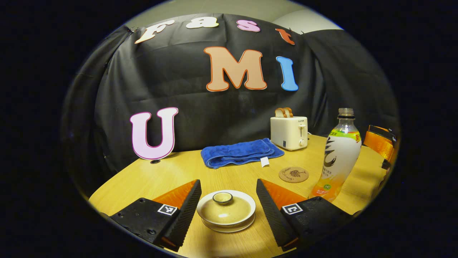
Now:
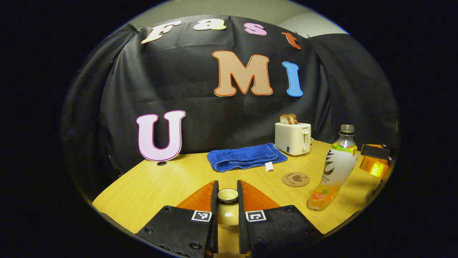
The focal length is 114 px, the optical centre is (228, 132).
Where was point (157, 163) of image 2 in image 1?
[151, 161]
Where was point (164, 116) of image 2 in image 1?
[157, 114]
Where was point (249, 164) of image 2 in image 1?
[244, 159]
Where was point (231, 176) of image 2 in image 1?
[225, 172]
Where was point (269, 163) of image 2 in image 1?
[265, 158]
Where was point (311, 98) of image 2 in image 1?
[306, 92]
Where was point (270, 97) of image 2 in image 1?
[264, 91]
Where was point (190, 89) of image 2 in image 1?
[182, 85]
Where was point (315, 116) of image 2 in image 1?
[311, 111]
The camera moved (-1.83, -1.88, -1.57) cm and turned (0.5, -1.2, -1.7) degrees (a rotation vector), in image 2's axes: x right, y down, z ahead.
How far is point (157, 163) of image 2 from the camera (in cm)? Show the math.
Match in image 1: (151, 161)
Lens distortion: too large to triangulate
Depth: about 46.0 cm
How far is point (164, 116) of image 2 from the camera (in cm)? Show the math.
Match in image 1: (157, 114)
Lens distortion: too large to triangulate
Depth: about 53.3 cm
